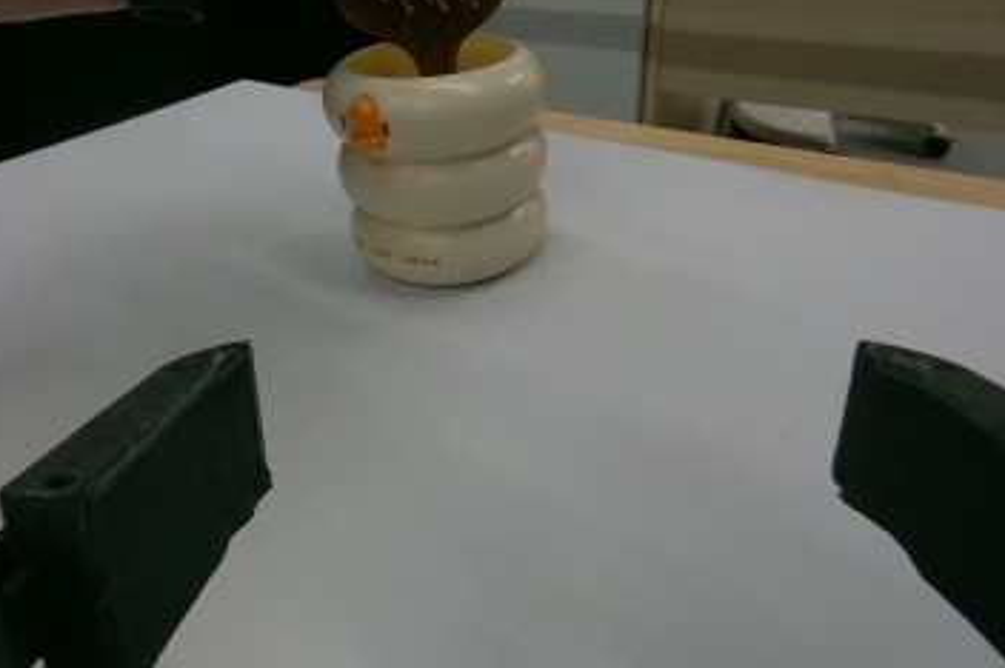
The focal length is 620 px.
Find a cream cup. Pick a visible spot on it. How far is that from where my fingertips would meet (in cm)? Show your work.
Where the fingertips would meet: at (541, 360), depth: about 11.2 cm
Cream cup: at (432, 258), depth: about 29.0 cm
Ahead = object depth - fingertip depth = 29.0 - 11.2 = 17.8 cm
Right of the fingertips: about -3.7 cm
Down from the fingertips: about -3.7 cm
Distance = sqrt(ahead^2 + right^2 + down^2) = sqrt(17.8^2 + (-3.7)^2 + (-3.7)^2) = 18.6 cm
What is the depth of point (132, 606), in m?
0.061
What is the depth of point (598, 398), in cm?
24.1
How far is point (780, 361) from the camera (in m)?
0.250
